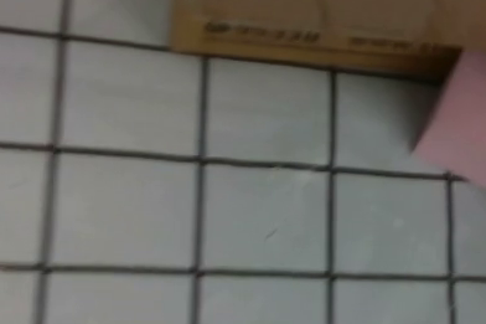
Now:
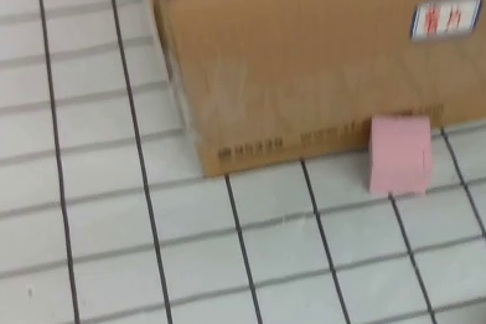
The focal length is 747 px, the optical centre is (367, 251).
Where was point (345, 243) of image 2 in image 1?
[361, 237]
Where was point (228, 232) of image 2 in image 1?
[182, 162]
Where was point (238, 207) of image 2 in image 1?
[210, 123]
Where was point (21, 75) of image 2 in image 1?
out of view
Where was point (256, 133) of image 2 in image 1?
[279, 20]
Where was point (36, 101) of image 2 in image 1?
out of view
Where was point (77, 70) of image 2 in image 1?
out of view
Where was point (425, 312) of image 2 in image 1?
out of view
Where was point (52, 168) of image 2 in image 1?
out of view
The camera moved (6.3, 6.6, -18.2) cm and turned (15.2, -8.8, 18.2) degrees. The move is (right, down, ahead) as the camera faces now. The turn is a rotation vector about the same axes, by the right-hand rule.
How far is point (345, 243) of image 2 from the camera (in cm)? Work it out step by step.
In image 1: (361, 237)
Lens distortion: small
Corrected for the turn = (361, 237) rotated by (-15.2, 8.8, -18.2) degrees = (505, 421)
Shift in y = 421 − 243 = 178 px
Pixels from centre = 421 − 251 = 170 px
Depth = (focal length × move down − pixels from centre × move ahead) / shift = (747 × 6.6 − 170 × (-18.2)) / 178 = (4930.2 − (-3094)) / 178 = 8024.2 / 178 = 45.1 cm
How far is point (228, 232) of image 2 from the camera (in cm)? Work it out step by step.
In image 1: (182, 162)
Lens distortion: small
Corrected for the turn = (182, 162) rotated by (-15.2, 8.8, -18.2) degrees = (311, 402)
Shift in y = 402 − 232 = 170 px
Pixels from centre = 402 − 251 = 151 px
Depth = (focal length × move down − pixels from centre × move ahead) / shift = (747 × 6.6 − 151 × (-18.2)) / 170 = (4930.2 − (-2748.2)) / 170 = 7678.4 / 170 = 45.2 cm
